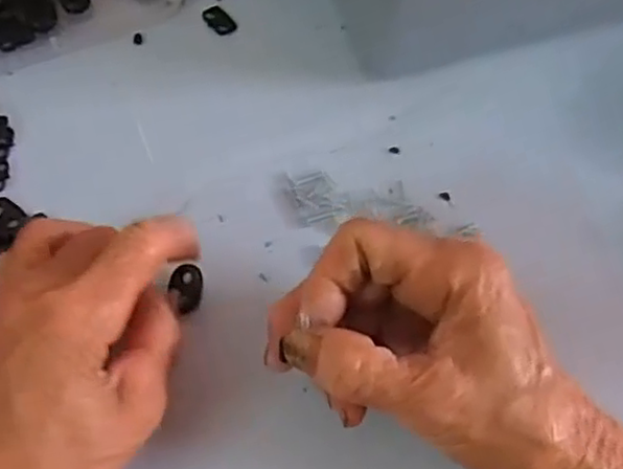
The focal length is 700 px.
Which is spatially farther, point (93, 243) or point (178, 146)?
point (178, 146)

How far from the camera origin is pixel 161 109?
1.139 ft

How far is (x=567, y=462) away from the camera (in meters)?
0.236

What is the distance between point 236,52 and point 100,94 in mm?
72

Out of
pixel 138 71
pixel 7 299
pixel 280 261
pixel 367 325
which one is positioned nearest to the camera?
pixel 7 299

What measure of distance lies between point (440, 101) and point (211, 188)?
0.398 ft

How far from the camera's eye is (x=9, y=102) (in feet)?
1.116

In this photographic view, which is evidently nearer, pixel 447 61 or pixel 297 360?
pixel 297 360

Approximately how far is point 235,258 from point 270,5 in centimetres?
14.2

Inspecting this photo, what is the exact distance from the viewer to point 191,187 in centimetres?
33.2

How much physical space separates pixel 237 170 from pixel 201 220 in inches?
1.23

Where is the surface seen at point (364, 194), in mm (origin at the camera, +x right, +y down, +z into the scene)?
(25, -19, 333)

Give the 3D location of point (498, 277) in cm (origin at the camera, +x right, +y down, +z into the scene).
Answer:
(6.5, 1.5, 24.7)

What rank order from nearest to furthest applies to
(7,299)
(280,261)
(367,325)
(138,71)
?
(7,299) → (367,325) → (280,261) → (138,71)

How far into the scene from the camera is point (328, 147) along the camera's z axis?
0.342 m

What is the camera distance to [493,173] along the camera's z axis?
339 millimetres

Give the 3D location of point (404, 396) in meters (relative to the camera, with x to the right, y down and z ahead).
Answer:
(0.030, 0.053, 0.229)

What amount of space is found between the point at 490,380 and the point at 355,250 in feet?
0.208

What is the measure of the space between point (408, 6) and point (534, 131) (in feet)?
0.303

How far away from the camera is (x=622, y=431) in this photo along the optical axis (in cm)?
24.8

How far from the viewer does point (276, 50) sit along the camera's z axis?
362mm

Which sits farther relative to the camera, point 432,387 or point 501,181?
point 501,181

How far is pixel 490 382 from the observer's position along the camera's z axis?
0.764 feet
